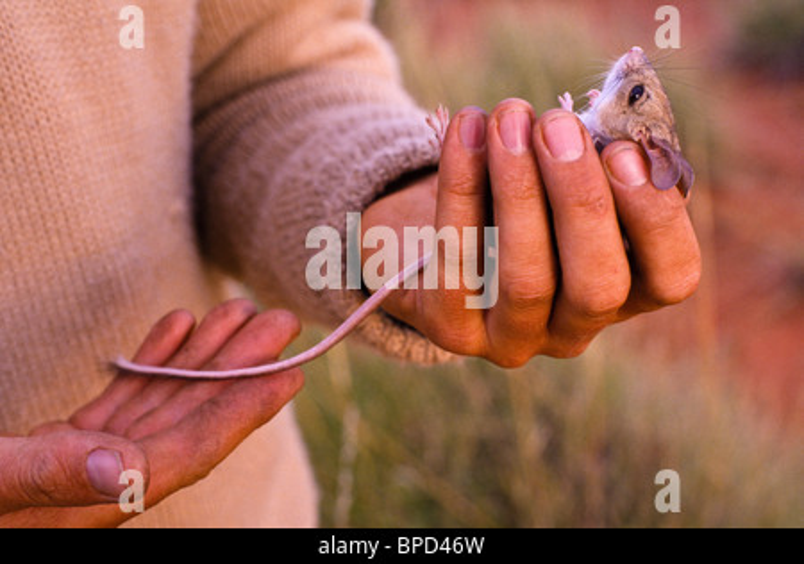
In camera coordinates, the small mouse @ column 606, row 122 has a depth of 0.36 m.
